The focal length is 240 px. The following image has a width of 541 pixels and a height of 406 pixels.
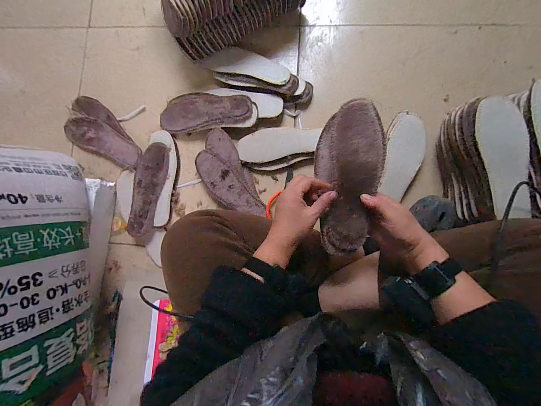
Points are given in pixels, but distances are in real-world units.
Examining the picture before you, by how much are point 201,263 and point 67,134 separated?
24.08 inches

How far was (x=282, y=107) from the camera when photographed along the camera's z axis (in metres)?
0.617

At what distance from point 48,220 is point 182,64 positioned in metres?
0.495

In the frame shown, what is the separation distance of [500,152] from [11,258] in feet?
2.805

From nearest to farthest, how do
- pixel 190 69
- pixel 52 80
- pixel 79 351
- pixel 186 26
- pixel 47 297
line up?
1. pixel 47 297
2. pixel 79 351
3. pixel 186 26
4. pixel 190 69
5. pixel 52 80

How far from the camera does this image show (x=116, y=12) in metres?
0.715

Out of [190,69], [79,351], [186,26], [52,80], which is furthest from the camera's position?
[52,80]

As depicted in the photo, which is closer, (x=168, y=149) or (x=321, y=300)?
(x=321, y=300)

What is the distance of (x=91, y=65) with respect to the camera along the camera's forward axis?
711 mm

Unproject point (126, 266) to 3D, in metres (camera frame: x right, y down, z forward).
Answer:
(-0.381, 0.168, 0.647)

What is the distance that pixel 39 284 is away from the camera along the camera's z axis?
41.1cm

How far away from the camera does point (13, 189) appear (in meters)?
0.422

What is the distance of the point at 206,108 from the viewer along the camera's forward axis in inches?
24.15

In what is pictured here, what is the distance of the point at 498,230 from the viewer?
379 millimetres

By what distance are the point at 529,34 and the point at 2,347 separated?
1218 millimetres

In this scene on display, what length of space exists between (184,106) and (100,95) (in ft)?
0.910

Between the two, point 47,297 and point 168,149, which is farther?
point 168,149

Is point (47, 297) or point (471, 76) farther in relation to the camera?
point (471, 76)

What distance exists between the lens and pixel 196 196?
2.105 ft

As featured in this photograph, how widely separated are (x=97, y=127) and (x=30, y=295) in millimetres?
465

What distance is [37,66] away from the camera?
82.0 cm

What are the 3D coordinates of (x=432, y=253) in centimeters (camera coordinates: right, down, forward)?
(22.5, 7.0, 34.0)

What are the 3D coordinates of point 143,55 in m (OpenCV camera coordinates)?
(-0.357, -0.415, 0.689)
